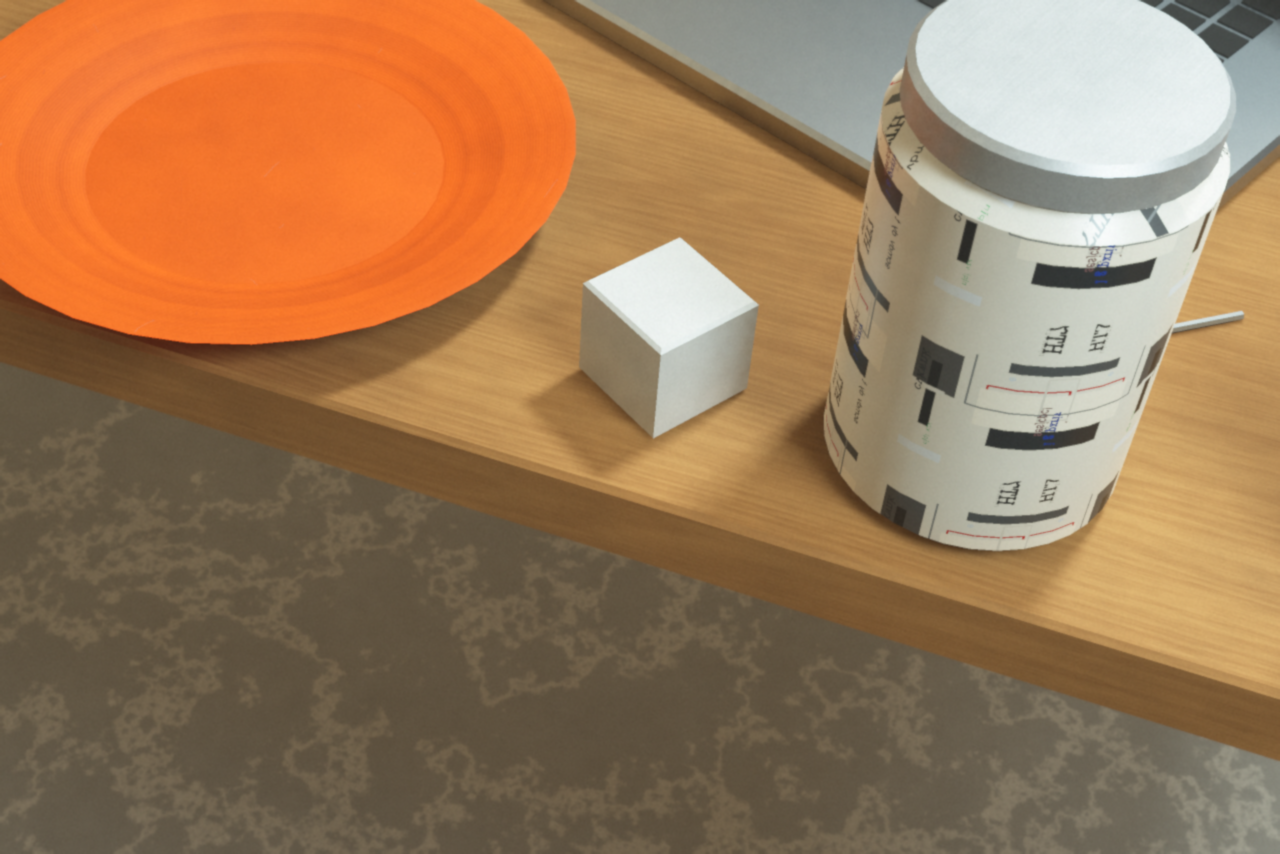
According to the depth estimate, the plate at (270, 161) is 62.9 centimetres from the camera.
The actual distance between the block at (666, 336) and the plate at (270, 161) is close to 17.9 centimetres.
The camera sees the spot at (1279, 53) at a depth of 69.7 centimetres.
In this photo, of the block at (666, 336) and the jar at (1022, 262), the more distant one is the block.
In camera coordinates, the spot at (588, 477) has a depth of 54.2 centimetres.
